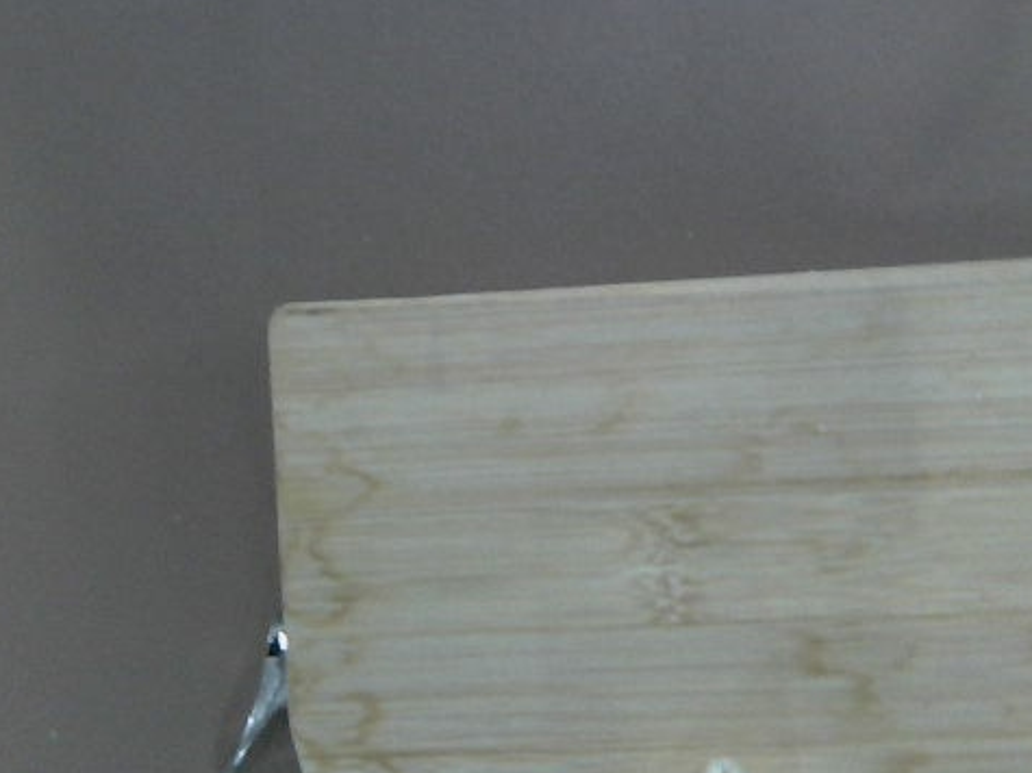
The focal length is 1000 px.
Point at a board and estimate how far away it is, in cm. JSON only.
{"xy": [872, 537], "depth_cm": 18.3}
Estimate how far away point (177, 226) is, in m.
0.21
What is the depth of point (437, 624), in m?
0.19
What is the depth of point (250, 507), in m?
0.21
